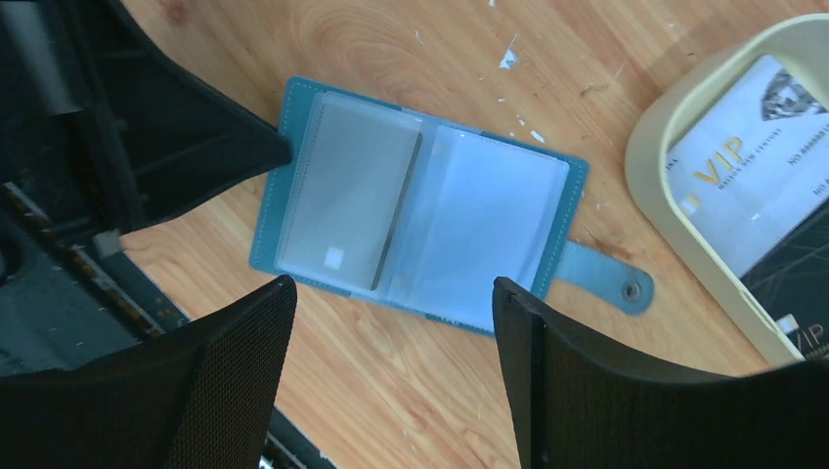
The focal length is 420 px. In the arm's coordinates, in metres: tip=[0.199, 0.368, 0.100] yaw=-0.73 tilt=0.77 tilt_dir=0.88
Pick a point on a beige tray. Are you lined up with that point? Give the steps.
Beige tray: pixel (654, 167)
Where the gripper would land if lowered vertically: (404, 255)
Error right in the image: about 0.108 m
Error up in the image: about 0.044 m
Image right, in the arm's axes = (cos(yaw), sin(yaw)) = (cos(-0.73), sin(-0.73)) = (0.745, -0.667)
Image up, in the arm's axes = (-sin(yaw), cos(yaw)) = (0.667, 0.745)
Move = error right * image right + error up * image up = 0.108 * (0.745, -0.667) + 0.044 * (0.667, 0.745) = (0.110, -0.039) m
Target = tip + move = (0.199, 0.368) + (0.110, -0.039) = (0.309, 0.329) m
Length of the move = sqrt(0.110^2 + (-0.039)^2) = 0.117 m
Lined up (within 0.02 m)? 0.117 >= 0.02, so no
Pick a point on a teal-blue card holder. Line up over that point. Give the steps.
Teal-blue card holder: pixel (419, 215)
Where the gripper would land if lowered vertically: (404, 255)
Error right in the image: about 0.008 m
Error up in the image: about 0.022 m
Image right, in the arm's axes = (cos(yaw), sin(yaw)) = (cos(-0.73), sin(-0.73)) = (0.745, -0.667)
Image up, in the arm's axes = (-sin(yaw), cos(yaw)) = (0.667, 0.745)
Move = error right * image right + error up * image up = 0.008 * (0.745, -0.667) + 0.022 * (0.667, 0.745) = (0.021, 0.011) m
Target = tip + move = (0.199, 0.368) + (0.021, 0.011) = (0.220, 0.379) m
Length of the move = sqrt(0.021^2 + 0.011^2) = 0.024 m
Lined up to begin with (within 0.02 m)? 0.024 >= 0.02, so no
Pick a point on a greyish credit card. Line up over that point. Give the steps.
Greyish credit card: pixel (342, 210)
Where the gripper would land if lowered vertically: (404, 255)
Error right in the image: about -0.033 m
Error up in the image: about 0.024 m
Image right, in the arm's axes = (cos(yaw), sin(yaw)) = (cos(-0.73), sin(-0.73)) = (0.745, -0.667)
Image up, in the arm's axes = (-sin(yaw), cos(yaw)) = (0.667, 0.745)
Move = error right * image right + error up * image up = -0.033 * (0.745, -0.667) + 0.024 * (0.667, 0.745) = (-0.009, 0.040) m
Target = tip + move = (0.199, 0.368) + (-0.009, 0.040) = (0.190, 0.408) m
Length of the move = sqrt((-0.009)^2 + 0.040^2) = 0.041 m
Lined up to begin with (within 0.02 m)? 0.041 >= 0.02, so no
